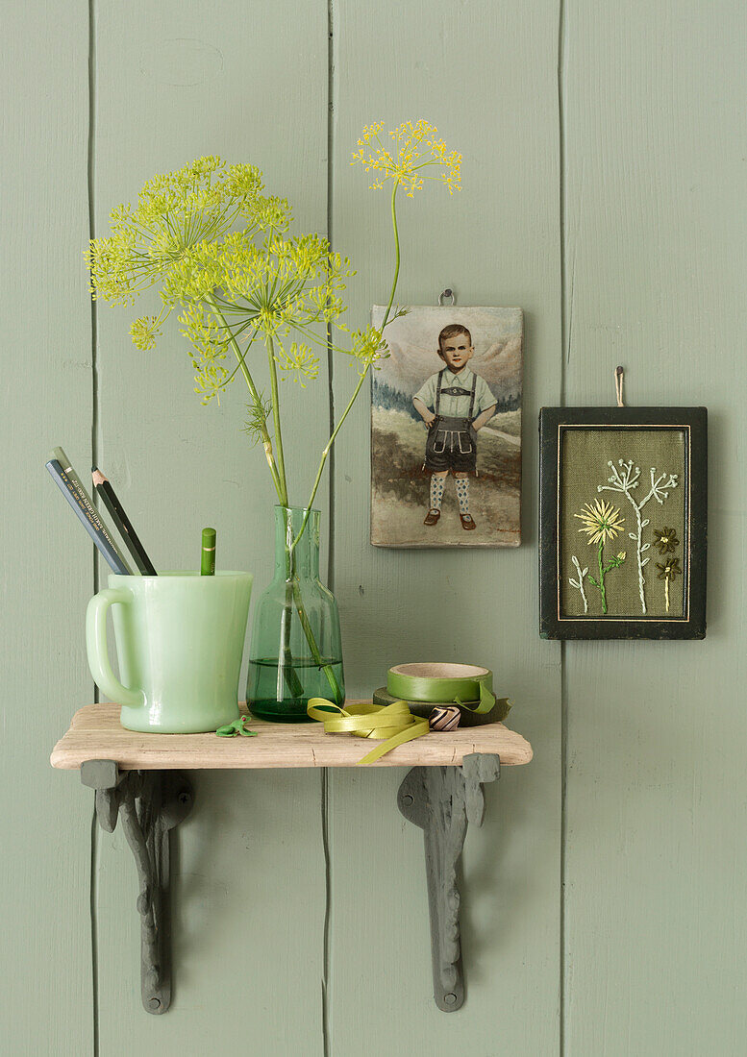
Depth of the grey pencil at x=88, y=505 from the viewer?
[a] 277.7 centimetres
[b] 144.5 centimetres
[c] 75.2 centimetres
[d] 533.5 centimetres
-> c
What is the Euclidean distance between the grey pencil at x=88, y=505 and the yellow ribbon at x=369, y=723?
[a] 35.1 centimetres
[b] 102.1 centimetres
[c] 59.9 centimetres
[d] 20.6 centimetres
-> d
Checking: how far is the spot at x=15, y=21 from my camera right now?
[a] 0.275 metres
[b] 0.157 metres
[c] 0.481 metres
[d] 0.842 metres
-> d
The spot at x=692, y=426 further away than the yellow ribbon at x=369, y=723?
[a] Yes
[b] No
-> a
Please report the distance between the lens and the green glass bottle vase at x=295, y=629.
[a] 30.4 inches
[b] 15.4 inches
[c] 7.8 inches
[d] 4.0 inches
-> a
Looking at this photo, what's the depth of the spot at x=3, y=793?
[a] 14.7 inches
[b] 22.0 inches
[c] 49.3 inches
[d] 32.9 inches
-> d
